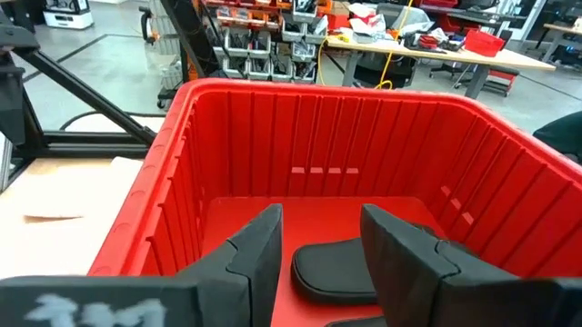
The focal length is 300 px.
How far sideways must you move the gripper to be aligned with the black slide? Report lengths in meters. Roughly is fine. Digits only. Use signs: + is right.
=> 0.04
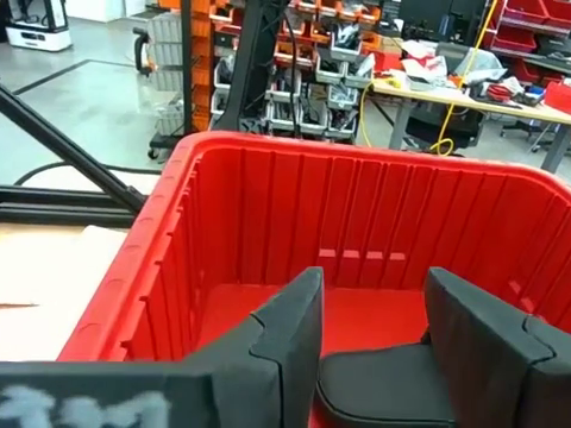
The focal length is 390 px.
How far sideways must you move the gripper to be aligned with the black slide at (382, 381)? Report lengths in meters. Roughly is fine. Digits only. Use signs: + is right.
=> 0.03
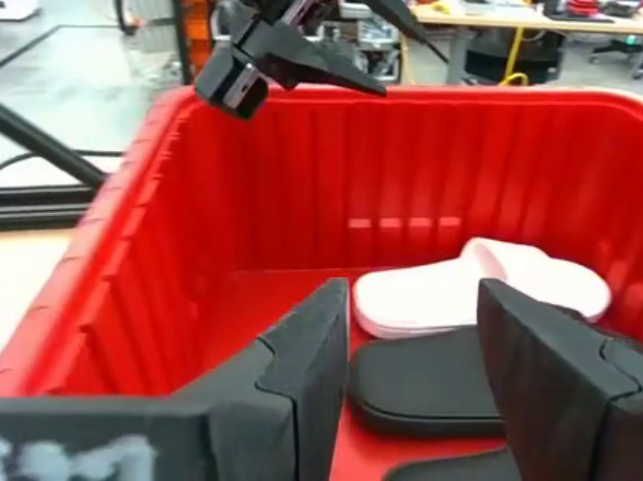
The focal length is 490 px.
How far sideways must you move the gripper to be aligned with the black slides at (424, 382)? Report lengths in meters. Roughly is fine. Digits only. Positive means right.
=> 0.03
